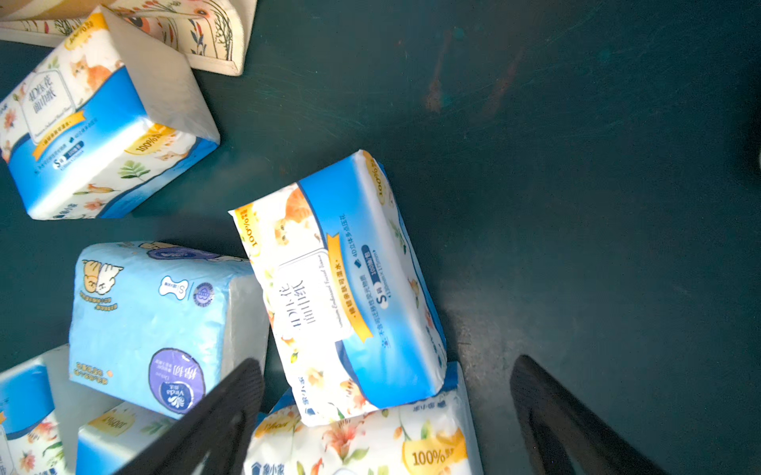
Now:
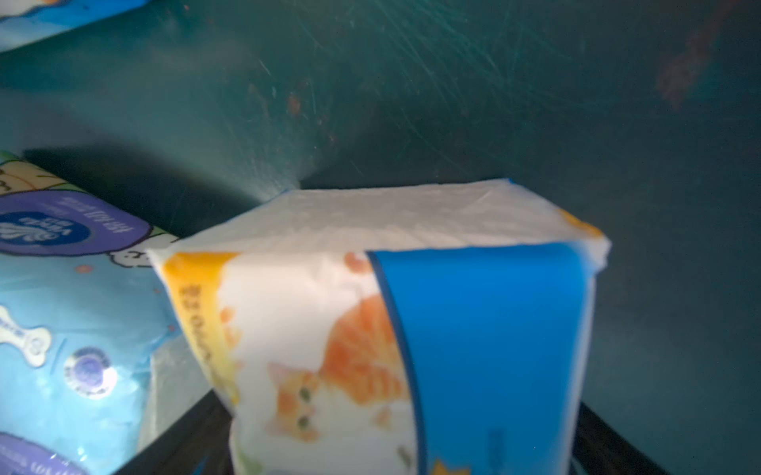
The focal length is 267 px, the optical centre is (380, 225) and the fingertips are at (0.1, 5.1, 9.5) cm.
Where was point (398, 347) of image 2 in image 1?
[305, 199]
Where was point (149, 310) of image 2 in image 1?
[226, 267]
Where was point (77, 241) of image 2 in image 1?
[192, 256]
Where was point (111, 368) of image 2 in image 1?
[212, 289]
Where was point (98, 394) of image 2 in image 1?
[207, 304]
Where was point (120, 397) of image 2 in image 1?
[216, 304]
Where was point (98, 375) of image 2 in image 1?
[207, 294]
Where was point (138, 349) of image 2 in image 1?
[223, 279]
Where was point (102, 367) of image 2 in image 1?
[209, 290]
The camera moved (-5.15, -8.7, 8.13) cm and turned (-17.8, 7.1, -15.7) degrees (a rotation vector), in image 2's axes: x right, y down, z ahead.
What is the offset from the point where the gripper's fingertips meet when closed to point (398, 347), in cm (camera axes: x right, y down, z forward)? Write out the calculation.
In image 1: (305, 199)
Lens distortion: small
Corrected for the turn = (305, 199) rotated by (17.8, -7.1, 15.7) degrees = (282, 79)
Disparity in y = 79 - 347 = -268 px
Pixels from centre = 79 - 225 = -146 px
Depth = (focal length · move down - pixels from centre · move ahead) / disparity = (267 · (-8.7) - (-146) · 8.13) / (-268) = (-2322.9 - (-1186.98)) / (-268) = -1135.92 / (-268) = 4.2 cm
Right of the camera = (x - centre x) · depth / focal length = (398 - 380) · 4.2 / 267 = 0.3 cm
Down from the camera = (y - centre y) · depth / focal length = (347 - 225) · 4.2 / 267 = 1.9 cm
From the fingertips = (right, down, depth) - fingertips = (0.3, 1.9, 4.2) - (0.1, 5.1, 9.5) = (0.2, -3.2, -5.3) cm
Between the fingers? no
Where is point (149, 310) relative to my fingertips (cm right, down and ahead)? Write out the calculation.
In image 1: (226, 267)
Lens distortion: small
Corrected for the turn = (226, 267) rotated by (17.8, -7.1, 15.7) degrees = (179, 131)
Disparity in y = 131 - 310 = -179 px
Pixels from centre = 131 - 225 = -94 px
Depth = (focal length · move down - pixels from centre · move ahead) / disparity = (267 · (-8.7) - (-94) · 8.13) / (-179) = (-2322.9 - (-764.22)) / (-179) = -1558.68 / (-179) = 8.7 cm
Right of the camera ≈ -7.6 cm
Down from the camera ≈ 2.6 cm
From the fingertips = (right, down, depth) - fingertips = (-7.6, 2.6, 8.7) - (0.1, 5.1, 9.5) = (-7.7, -2.5, -0.8) cm
Between the fingers? no
